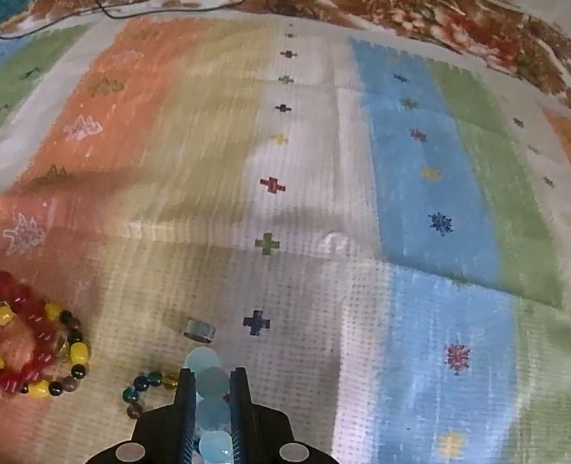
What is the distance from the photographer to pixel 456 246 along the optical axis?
0.913ft

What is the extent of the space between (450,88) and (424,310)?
1.149ft

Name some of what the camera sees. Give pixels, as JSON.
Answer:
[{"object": "yellow-and-black bracelet", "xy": [51, 350]}, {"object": "red bracelet", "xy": [2, 331]}]

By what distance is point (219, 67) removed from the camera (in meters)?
0.39

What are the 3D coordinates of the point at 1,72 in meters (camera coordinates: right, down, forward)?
(-0.386, -0.255, 0.386)

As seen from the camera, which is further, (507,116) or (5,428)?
(507,116)

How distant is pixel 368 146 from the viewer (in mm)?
333

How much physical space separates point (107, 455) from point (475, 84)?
23.22 inches

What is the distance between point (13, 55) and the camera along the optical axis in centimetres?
41.8

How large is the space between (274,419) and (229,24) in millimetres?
514

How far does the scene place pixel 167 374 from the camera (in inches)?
7.69

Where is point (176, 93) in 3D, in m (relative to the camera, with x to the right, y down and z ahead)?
(-0.104, -0.145, 0.352)

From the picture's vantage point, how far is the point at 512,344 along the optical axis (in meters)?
0.23

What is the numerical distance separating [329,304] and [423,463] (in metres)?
0.12

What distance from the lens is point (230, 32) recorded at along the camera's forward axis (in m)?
0.45

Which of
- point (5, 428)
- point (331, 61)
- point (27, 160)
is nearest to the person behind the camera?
point (5, 428)

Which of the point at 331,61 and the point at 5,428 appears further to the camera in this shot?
the point at 331,61

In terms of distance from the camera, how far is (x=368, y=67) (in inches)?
17.02
